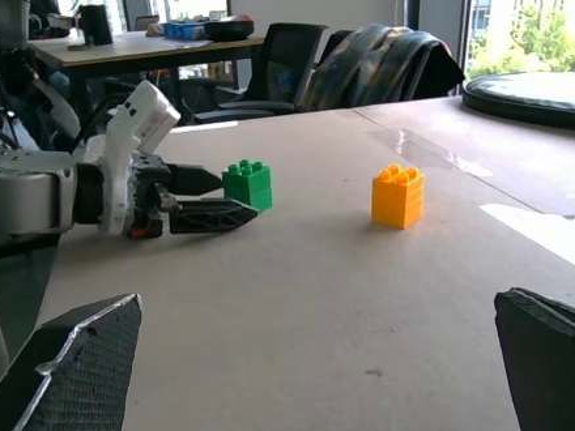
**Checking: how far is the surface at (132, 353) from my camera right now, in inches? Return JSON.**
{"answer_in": 3.7}

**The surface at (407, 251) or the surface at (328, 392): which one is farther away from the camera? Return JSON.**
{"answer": "surface at (407, 251)"}

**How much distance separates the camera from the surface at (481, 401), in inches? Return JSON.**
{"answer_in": 9.5}

